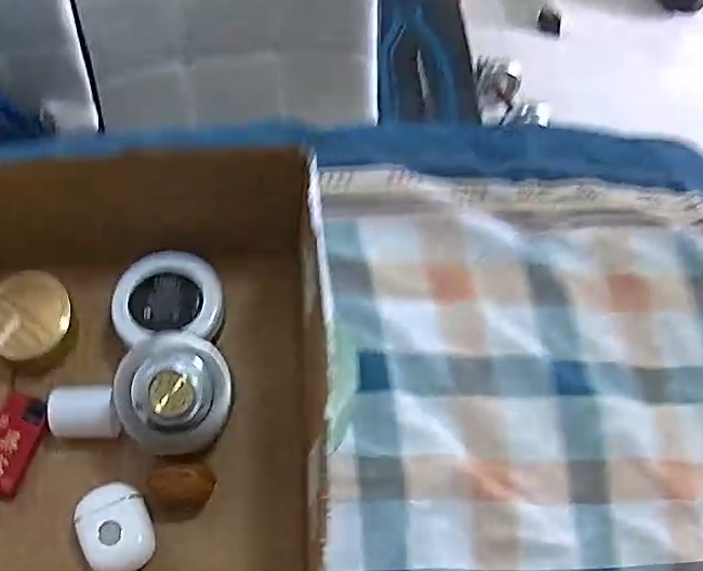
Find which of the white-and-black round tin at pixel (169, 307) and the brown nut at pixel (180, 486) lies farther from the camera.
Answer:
the white-and-black round tin
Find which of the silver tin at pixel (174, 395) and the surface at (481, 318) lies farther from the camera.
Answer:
the surface at (481, 318)
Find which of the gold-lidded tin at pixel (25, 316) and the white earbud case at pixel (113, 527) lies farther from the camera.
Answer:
the gold-lidded tin
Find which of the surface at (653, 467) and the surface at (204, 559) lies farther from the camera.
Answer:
the surface at (653, 467)
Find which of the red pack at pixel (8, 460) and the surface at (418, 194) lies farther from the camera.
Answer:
the surface at (418, 194)
